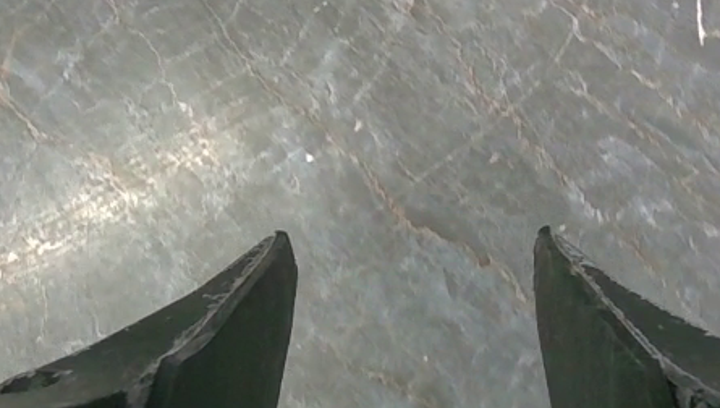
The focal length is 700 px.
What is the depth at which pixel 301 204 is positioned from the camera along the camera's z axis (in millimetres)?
284

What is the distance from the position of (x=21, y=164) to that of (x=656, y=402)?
0.900 ft

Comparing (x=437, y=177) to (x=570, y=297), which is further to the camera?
(x=437, y=177)

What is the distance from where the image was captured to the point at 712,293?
27.5 cm

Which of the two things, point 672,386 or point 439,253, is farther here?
point 439,253

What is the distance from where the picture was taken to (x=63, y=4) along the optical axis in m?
0.30

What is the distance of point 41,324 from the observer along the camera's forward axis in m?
0.28

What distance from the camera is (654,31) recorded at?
0.977ft

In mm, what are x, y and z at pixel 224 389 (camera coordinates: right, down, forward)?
(-18, 25, 98)

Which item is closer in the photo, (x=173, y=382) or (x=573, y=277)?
(x=173, y=382)

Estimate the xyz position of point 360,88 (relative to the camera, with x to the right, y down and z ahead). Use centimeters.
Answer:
(0.1, -4.9, 29.3)

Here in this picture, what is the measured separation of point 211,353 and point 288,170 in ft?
0.65

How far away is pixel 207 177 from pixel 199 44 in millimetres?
58

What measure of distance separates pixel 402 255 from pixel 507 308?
0.153 ft

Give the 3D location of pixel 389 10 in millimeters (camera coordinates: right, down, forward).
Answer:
(13, -84, 300)

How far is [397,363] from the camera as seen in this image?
0.889 feet

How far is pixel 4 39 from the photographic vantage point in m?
0.30

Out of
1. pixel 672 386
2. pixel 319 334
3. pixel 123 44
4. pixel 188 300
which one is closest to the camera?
pixel 672 386

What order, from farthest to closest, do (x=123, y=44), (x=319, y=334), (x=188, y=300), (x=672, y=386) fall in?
(x=123, y=44)
(x=319, y=334)
(x=188, y=300)
(x=672, y=386)

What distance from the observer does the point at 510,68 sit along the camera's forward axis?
0.967 feet

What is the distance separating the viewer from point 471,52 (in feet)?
0.97

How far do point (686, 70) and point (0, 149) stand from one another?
0.29 m

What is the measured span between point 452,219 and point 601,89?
3.43 inches
